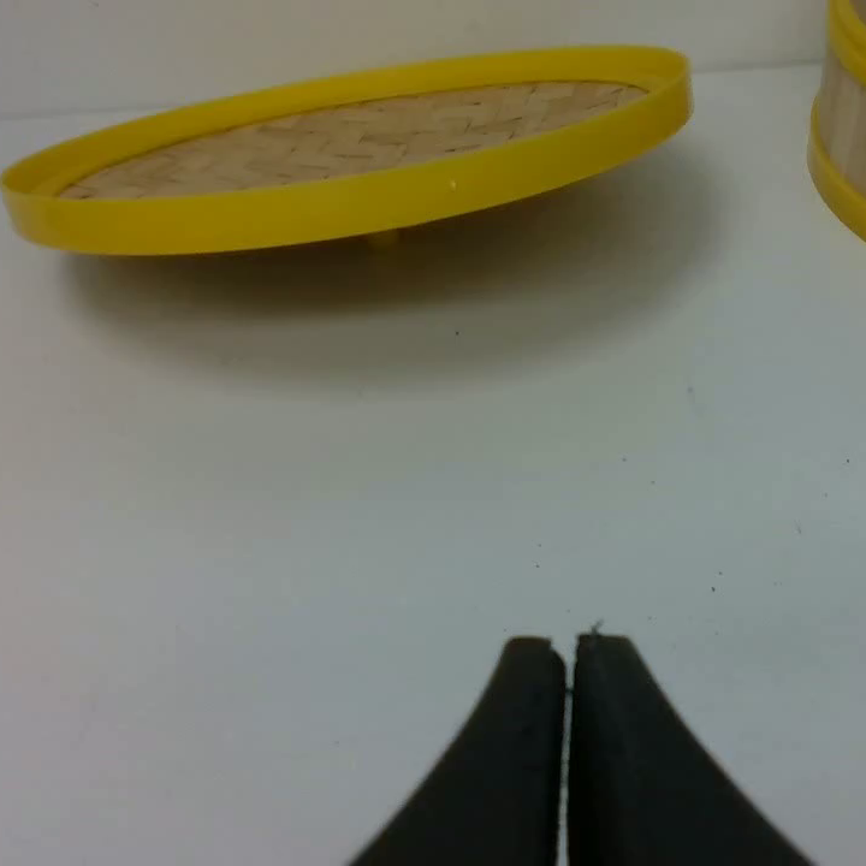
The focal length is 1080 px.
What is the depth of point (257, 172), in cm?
43.6
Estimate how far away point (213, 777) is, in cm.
25.5
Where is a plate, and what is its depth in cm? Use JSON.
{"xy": [185, 158], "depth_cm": 45.9}
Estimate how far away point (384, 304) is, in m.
0.41
